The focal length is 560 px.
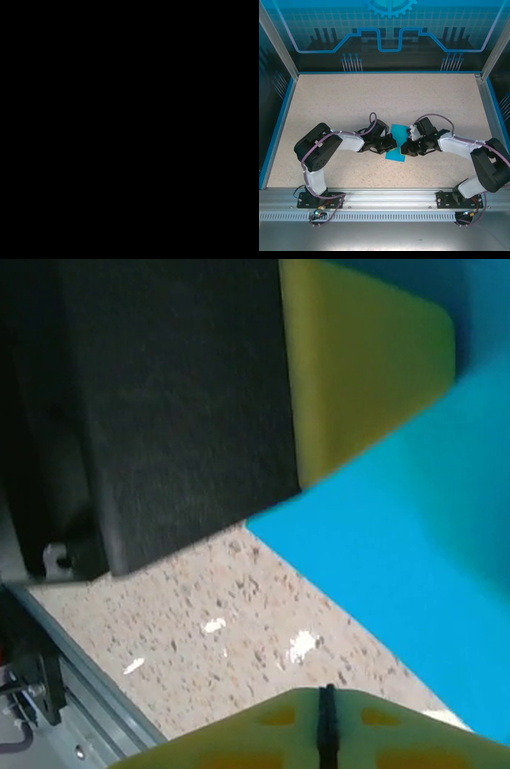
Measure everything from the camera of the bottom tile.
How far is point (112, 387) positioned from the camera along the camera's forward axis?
3.26 inches

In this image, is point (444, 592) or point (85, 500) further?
point (444, 592)

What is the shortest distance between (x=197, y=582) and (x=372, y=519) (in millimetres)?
92

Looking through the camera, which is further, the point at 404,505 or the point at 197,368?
the point at 404,505

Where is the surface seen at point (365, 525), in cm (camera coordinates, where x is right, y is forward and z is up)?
(2.7, 13.4, -0.3)

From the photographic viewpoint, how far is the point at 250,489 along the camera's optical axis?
8.7 cm

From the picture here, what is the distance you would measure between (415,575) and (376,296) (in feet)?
0.219

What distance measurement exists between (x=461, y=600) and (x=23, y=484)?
8.9cm

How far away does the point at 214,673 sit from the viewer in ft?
0.713

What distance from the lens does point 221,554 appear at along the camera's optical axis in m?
0.188

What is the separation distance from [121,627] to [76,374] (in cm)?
21.1

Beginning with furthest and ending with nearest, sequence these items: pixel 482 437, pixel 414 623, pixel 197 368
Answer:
pixel 414 623, pixel 482 437, pixel 197 368

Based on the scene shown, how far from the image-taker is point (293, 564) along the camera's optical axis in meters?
0.159

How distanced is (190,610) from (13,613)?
235mm

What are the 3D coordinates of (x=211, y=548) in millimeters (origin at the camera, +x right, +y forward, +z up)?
(-14, 192, -12)

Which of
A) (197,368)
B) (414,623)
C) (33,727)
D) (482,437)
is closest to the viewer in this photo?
(197,368)

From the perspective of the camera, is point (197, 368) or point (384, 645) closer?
point (197, 368)

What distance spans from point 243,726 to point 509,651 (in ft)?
0.216

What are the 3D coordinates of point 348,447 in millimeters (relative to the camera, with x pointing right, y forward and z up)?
(15, 87, 10)

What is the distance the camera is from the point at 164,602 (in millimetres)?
233

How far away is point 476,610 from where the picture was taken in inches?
4.57

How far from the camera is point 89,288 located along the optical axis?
0.079m

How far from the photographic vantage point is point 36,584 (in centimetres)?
10.3
